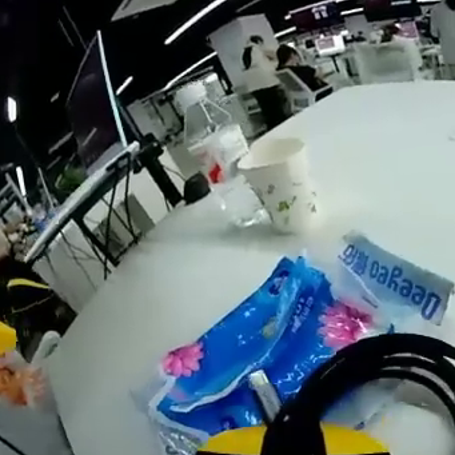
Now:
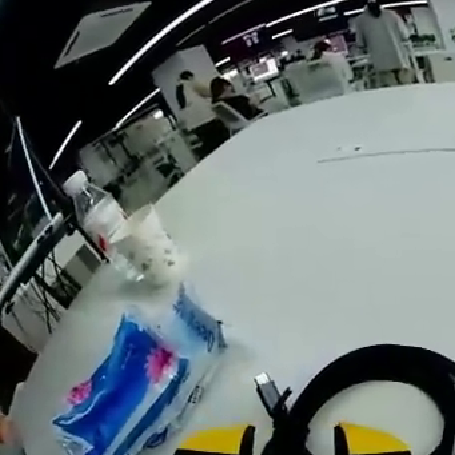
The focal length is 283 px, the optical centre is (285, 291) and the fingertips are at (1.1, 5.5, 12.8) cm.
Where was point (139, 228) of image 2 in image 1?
[289, 160]
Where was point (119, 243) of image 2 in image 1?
[254, 172]
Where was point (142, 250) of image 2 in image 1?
[286, 185]
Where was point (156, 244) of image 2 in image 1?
[305, 183]
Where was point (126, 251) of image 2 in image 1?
[262, 183]
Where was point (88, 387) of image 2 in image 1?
[199, 346]
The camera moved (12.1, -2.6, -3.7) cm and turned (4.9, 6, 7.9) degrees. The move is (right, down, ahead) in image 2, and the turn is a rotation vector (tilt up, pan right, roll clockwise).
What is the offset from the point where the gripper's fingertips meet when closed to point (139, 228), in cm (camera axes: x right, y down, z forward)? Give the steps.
Match in image 1: (289, 160)
Lens distortion: too large to triangulate
Estimated depth ≈ 26.2 cm
Right of the camera ≈ -15.3 cm
Down from the camera ≈ -6.6 cm
Offset = (right, down, depth) − fingertips = (-15.3, -6.6, 26.2) − (1.1, 5.5, 12.8) = (-16.4, -12.1, 13.4) cm
Would the fingertips close on that exact spot? no
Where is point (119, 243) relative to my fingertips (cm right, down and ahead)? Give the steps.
Match in image 1: (254, 172)
Lens distortion: too large to triangulate
Estimated depth ≈ 26.5 cm
Right of the camera ≈ -18.0 cm
Down from the camera ≈ -5.2 cm
Offset = (right, down, depth) − fingertips = (-18.0, -5.2, 26.5) − (1.1, 5.5, 12.8) = (-19.1, -10.7, 13.7) cm
Would the fingertips close on that exact spot? no
